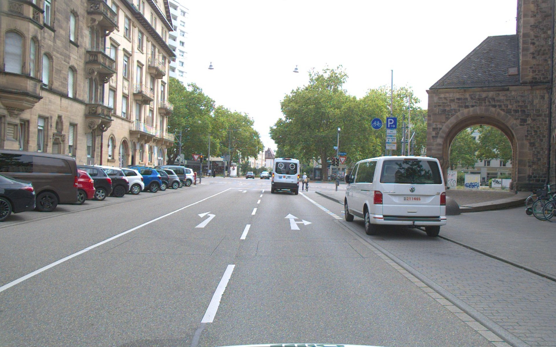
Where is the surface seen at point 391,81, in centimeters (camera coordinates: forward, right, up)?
(2996, 700, 543)

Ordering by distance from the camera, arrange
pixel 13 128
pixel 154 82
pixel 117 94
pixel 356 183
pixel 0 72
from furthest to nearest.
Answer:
1. pixel 154 82
2. pixel 117 94
3. pixel 13 128
4. pixel 0 72
5. pixel 356 183

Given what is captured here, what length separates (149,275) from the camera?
6979 millimetres

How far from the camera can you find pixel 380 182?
11397mm

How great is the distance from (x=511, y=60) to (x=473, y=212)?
15637 millimetres

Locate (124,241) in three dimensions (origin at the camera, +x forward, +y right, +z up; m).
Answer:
(10.17, -3.45, -1.46)

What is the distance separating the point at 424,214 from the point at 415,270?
4007 millimetres

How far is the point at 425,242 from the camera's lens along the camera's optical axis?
10.7 metres

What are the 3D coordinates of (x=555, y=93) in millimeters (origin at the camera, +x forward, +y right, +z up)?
(26527, 15474, 4183)

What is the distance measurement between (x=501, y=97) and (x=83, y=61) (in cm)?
2826

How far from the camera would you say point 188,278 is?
22.6ft

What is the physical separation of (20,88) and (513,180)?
31423mm

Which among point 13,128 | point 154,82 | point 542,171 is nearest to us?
point 13,128

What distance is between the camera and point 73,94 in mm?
32315

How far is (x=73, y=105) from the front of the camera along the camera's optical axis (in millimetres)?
31840

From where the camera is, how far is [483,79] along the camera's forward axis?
97.7 feet

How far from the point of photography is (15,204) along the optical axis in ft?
42.4

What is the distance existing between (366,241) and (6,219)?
9627 millimetres

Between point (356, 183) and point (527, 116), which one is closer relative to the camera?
point (356, 183)

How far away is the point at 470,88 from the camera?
29573 millimetres

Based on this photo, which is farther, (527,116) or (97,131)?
(97,131)

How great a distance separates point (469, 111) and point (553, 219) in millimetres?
15611

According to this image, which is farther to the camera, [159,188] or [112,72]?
[112,72]
